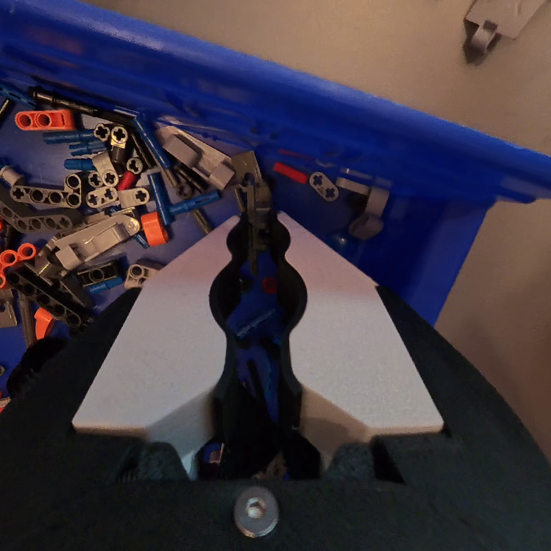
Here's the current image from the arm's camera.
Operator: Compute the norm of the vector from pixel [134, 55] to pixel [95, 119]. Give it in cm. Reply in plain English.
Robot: The direct distance between pixel [134, 55] and pixel [95, 119] works out to 10.4cm.
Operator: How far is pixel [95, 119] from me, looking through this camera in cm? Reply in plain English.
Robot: In this image, the depth of pixel [95, 119] is roughly 15.5cm.
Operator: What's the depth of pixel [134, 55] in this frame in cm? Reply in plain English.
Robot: Measured from the camera, pixel [134, 55] is 6.8cm away.
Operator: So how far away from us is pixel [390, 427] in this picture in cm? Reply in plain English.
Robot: The distance from the camera to pixel [390, 427] is 6.6cm.
